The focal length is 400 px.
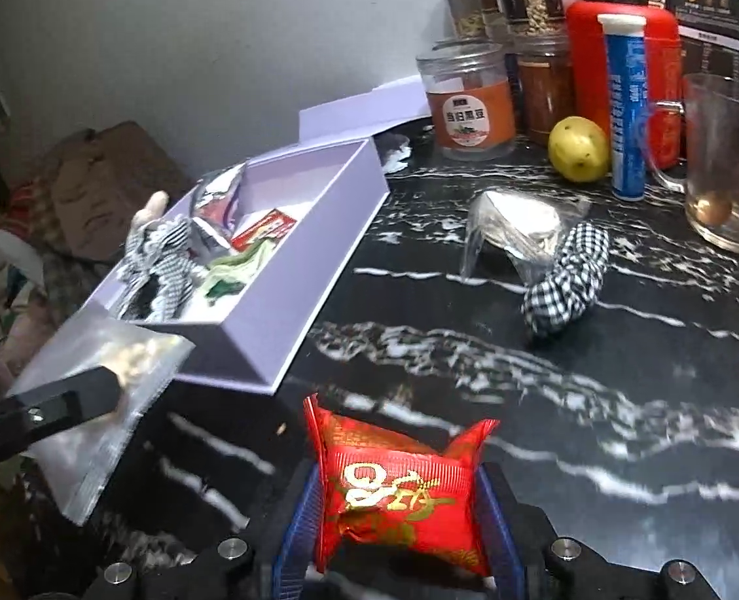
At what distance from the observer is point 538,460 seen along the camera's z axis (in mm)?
148

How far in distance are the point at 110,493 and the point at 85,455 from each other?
0.125 meters

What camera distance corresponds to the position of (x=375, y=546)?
0.143 meters

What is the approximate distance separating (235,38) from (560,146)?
658mm

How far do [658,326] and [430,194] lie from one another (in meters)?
0.223

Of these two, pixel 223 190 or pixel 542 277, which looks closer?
pixel 542 277

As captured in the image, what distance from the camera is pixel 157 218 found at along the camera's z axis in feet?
1.097

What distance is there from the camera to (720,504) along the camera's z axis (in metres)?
0.100

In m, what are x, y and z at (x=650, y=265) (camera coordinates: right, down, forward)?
(0.174, -0.029, 0.208)

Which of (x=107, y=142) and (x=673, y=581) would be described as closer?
(x=673, y=581)

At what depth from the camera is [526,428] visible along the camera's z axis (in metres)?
0.162

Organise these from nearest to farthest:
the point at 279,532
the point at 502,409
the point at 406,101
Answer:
the point at 279,532, the point at 502,409, the point at 406,101

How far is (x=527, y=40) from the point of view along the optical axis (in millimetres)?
300

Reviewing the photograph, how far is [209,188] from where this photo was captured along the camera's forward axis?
1.236ft

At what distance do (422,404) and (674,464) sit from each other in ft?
0.403

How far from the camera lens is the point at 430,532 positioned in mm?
92

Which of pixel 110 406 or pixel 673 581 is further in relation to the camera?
pixel 110 406

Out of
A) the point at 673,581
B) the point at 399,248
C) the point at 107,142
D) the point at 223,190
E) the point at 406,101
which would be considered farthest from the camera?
the point at 107,142

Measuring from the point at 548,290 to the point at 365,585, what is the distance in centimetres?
15.4

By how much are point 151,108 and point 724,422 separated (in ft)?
3.785

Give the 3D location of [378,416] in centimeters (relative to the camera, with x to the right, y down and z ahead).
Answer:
(0.4, 5.7, 19.2)

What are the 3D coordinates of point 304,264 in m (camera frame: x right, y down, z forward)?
(-0.041, -0.023, 0.254)

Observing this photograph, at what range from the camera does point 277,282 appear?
23.1cm
